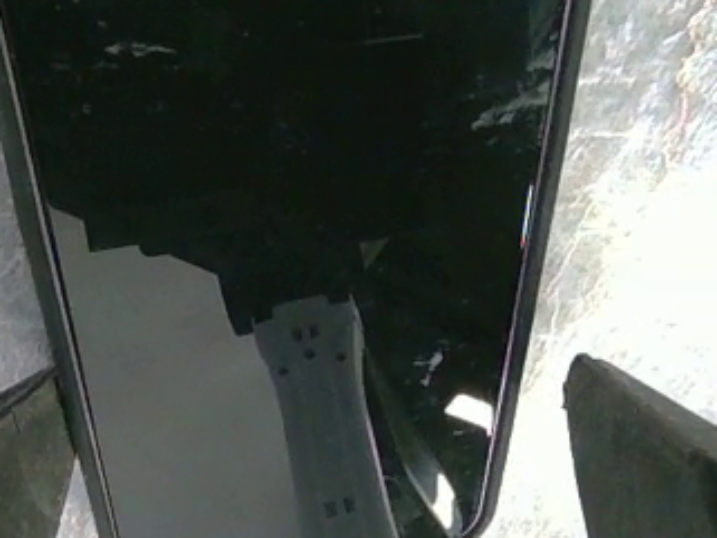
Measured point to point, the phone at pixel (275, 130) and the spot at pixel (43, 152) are 3.0 centimeters apart.
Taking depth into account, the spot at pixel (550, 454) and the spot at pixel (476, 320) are 5.6 centimeters apart.
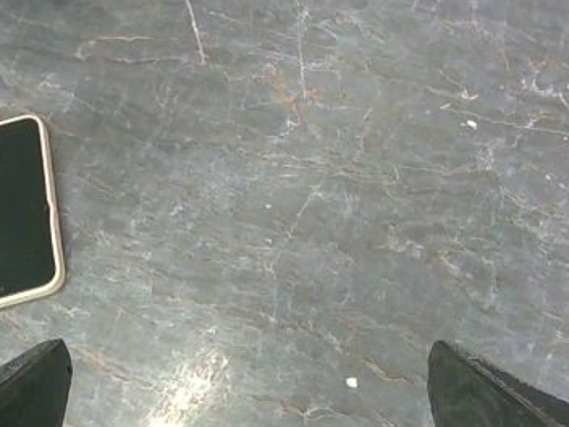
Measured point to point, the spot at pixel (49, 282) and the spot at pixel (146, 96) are 16.6 centimeters apart.
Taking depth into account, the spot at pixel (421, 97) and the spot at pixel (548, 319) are 18.2 centimeters apart.
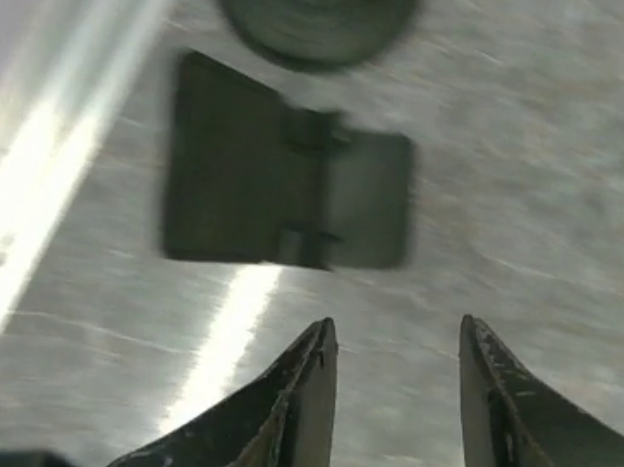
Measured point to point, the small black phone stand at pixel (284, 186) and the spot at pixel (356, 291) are 6.5 centimeters apart.
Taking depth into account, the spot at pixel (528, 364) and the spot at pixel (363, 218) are 11.8 centimeters apart.
